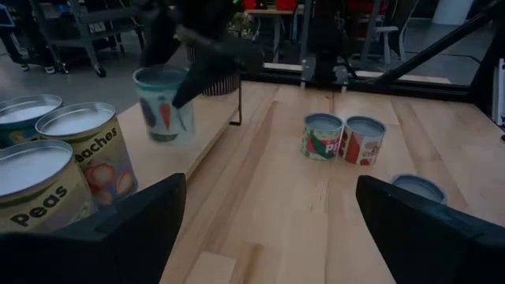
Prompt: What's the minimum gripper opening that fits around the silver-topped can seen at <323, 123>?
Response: 5.8 cm

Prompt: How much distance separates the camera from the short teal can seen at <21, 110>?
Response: 25.6 cm

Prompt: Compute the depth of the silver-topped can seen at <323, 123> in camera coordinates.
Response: 42.7 cm

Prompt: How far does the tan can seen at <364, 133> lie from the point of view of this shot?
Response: 38.7 cm

